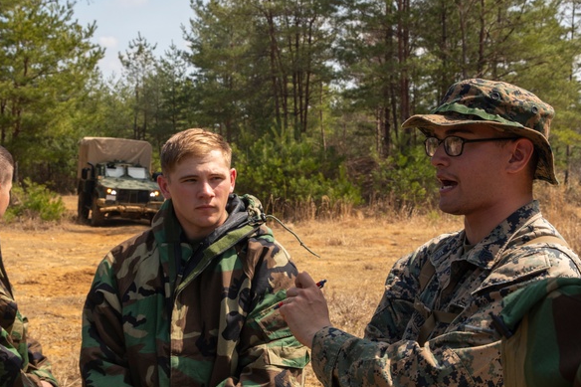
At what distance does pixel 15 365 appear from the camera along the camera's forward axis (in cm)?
263

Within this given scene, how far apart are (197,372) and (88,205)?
19.1 m

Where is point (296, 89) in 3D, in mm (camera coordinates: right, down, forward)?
(262, -4560, 30714)

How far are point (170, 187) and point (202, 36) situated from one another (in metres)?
32.8

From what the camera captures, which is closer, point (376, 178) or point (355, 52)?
point (376, 178)

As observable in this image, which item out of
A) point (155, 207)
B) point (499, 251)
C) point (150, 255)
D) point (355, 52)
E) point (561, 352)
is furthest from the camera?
point (355, 52)

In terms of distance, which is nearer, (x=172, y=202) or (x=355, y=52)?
(x=172, y=202)

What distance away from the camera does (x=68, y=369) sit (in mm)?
6309

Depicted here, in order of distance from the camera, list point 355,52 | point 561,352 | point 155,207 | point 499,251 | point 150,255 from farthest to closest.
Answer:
point 355,52 → point 155,207 → point 150,255 → point 499,251 → point 561,352

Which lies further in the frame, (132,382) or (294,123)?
(294,123)

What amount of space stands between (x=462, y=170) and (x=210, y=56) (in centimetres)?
3004

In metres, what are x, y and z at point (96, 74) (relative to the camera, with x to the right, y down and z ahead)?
(-8.86, -5.44, 31.42)

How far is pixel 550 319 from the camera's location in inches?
41.4

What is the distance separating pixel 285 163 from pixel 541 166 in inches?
733

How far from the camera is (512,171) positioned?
239cm

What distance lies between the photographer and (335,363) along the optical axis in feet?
6.75

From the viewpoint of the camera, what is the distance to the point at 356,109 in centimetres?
2523

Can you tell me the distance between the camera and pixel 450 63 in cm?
2287

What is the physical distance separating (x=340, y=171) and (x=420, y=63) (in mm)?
4337

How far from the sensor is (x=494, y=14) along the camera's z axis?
74.1 ft

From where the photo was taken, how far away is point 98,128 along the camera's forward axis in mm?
39897

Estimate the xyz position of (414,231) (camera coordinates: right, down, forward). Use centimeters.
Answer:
(293, 90, 1706)

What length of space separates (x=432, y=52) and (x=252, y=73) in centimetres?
1035
